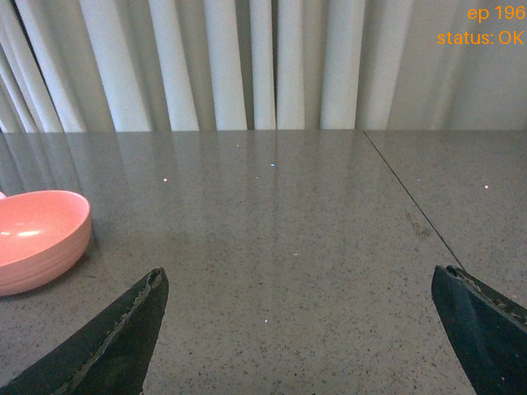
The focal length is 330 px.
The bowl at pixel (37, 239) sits 36.4 centimeters from the camera.
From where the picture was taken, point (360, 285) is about 30.7 centimeters away.
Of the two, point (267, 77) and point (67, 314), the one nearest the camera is point (67, 314).
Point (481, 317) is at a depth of 8.0 centimeters.
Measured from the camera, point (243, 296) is 29.7 centimeters away.
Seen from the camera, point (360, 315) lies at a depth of 27.6 centimeters.
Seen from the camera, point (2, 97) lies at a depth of 67.4 centimeters.
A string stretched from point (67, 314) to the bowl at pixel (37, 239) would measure 13.0 centimeters.
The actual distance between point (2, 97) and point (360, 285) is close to 78.8 centimeters.
